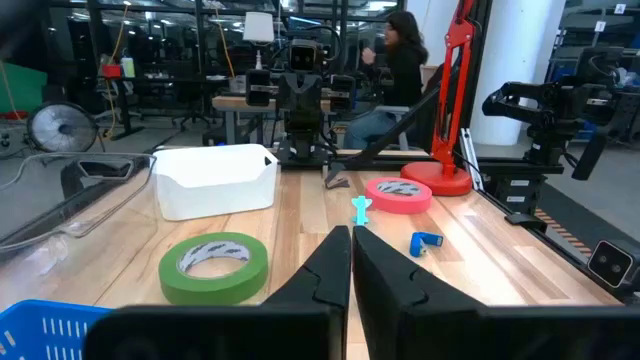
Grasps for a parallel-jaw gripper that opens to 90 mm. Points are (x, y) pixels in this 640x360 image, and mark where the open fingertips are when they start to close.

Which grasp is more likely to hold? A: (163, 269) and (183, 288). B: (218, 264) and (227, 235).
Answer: B

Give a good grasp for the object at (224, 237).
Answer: [[232, 269], [283, 261]]

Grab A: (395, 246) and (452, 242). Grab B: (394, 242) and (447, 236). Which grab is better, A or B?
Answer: A

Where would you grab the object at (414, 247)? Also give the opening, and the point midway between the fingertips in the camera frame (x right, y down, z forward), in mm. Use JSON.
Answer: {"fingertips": [[409, 237], [434, 251]], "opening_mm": 44, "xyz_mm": [140, 86, 455]}

